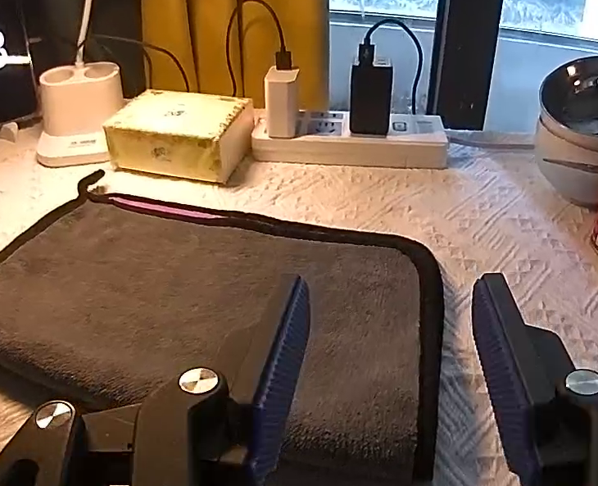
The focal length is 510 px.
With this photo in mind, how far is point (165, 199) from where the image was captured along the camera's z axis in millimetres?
432

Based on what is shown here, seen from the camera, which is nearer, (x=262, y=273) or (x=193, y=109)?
(x=262, y=273)

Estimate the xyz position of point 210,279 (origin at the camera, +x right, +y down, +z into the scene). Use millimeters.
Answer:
(-61, 25, 341)

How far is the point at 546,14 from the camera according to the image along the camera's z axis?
189.4 centimetres

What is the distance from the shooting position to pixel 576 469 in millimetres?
65

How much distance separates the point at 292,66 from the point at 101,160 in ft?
0.705

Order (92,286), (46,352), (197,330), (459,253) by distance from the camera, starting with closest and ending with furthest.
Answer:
(46,352) < (197,330) < (92,286) < (459,253)

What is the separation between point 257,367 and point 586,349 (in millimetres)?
270

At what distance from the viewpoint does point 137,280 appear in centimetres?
33.7

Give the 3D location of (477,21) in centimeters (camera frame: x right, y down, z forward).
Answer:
(21.1, -26.5, 53.9)

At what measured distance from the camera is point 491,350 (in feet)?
0.313

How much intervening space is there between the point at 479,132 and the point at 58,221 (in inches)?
17.05

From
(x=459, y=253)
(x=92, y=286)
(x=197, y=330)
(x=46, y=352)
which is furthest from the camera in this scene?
(x=459, y=253)

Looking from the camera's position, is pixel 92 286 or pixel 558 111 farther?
pixel 558 111

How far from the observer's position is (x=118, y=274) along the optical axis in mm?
341

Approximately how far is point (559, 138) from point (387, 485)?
0.304 metres

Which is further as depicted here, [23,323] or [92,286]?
[92,286]

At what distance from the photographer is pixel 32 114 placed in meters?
0.533

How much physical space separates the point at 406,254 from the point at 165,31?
0.368 metres

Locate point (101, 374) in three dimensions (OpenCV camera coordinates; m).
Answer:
(-0.107, 0.073, 0.253)

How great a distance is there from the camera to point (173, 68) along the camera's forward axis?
0.545m

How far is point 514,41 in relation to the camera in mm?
1890

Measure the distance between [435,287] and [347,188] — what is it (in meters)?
0.151
